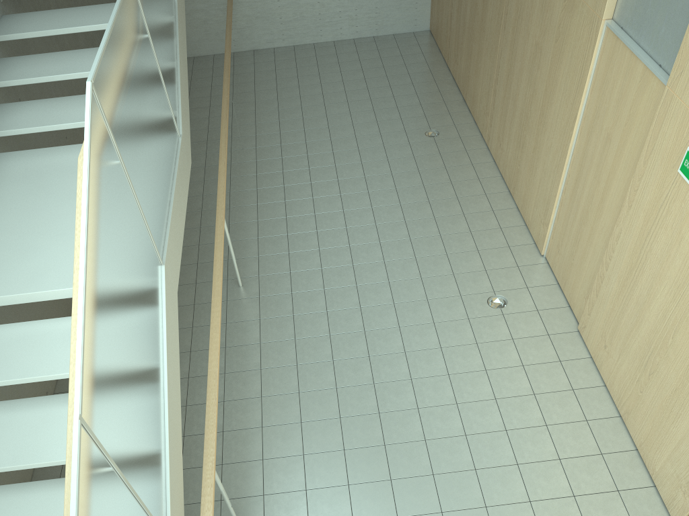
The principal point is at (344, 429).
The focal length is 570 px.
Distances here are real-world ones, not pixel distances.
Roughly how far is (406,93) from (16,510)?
24.9 feet

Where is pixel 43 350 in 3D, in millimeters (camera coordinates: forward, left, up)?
(3335, 1757, 459)

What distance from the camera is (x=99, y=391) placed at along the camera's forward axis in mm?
2273

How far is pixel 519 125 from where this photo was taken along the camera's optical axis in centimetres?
590

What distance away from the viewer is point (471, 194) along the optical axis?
6.46 m

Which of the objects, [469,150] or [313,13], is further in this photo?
[313,13]

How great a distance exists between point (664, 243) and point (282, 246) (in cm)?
372

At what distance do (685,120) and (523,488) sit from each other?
2501mm

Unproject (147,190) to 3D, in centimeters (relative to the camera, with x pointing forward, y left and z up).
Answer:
(327, 113, 136)

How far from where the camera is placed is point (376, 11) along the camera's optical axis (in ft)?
29.3

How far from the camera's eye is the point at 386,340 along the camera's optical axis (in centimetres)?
519

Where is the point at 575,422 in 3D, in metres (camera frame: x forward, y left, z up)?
(4.53, -1.83, 0.05)

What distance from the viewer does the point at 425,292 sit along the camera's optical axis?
554 cm

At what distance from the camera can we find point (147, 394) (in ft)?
9.31

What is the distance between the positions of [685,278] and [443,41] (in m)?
6.97

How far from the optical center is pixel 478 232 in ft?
19.8

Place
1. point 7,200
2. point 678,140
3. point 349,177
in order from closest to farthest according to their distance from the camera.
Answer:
point 678,140 → point 7,200 → point 349,177

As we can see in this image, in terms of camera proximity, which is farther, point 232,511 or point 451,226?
point 451,226

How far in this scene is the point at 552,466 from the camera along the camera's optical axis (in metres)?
4.30

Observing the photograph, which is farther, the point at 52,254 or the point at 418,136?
the point at 418,136

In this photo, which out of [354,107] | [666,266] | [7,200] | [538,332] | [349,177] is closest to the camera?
[666,266]

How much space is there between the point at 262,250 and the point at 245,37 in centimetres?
526

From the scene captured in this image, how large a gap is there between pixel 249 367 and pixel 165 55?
94.8 inches
